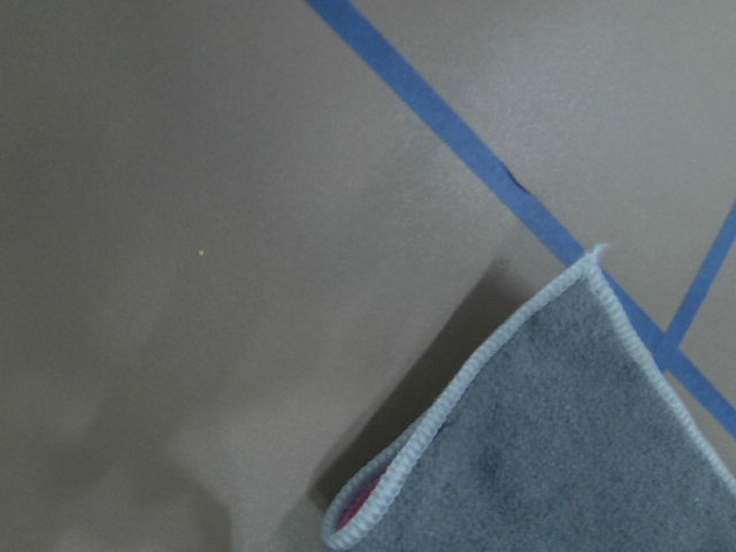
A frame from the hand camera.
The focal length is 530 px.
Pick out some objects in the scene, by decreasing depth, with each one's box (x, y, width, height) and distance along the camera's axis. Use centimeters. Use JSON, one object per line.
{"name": "blue tape", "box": [657, 202, 79, 154], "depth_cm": 22.1}
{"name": "gray cloth", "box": [325, 259, 411, 293], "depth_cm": 18.4}
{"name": "blue tape", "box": [307, 0, 429, 438], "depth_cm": 15.6}

